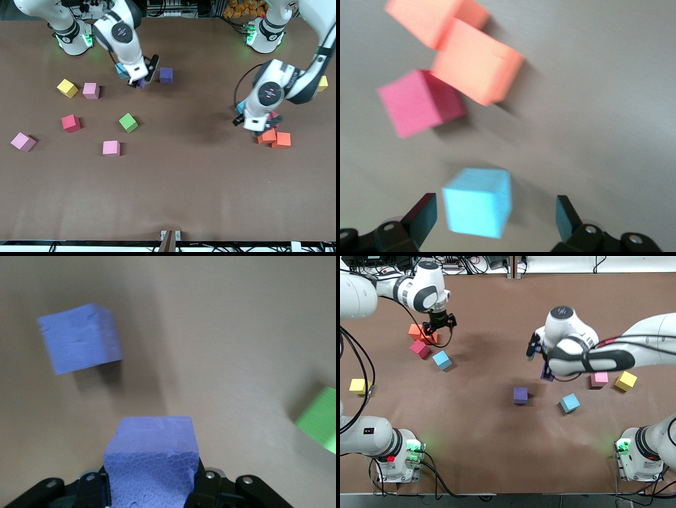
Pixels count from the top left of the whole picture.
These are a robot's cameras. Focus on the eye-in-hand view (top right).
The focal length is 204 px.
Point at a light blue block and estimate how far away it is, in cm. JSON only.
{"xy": [478, 202], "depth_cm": 22.5}
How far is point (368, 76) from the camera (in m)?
0.294
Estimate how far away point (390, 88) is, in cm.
22.2
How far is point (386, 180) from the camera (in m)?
0.333
